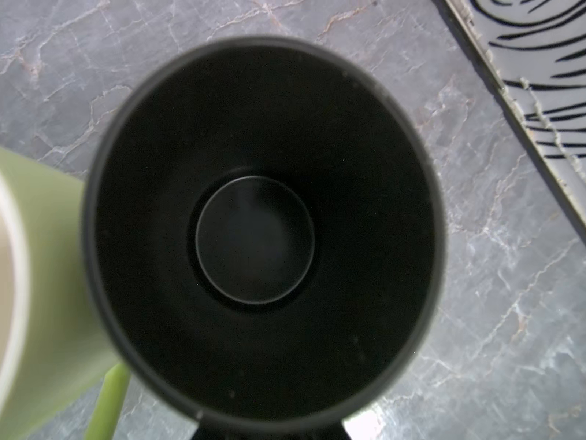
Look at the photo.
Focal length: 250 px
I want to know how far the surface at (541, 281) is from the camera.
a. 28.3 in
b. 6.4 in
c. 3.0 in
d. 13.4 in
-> b
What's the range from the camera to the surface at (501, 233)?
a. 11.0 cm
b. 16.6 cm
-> b
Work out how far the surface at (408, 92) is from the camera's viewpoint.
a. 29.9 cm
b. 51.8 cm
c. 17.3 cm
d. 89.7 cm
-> c
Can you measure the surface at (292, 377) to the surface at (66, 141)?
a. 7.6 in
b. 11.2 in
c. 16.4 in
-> a
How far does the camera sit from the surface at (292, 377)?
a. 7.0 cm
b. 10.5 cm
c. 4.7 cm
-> a
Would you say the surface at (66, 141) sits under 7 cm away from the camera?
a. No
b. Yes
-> a
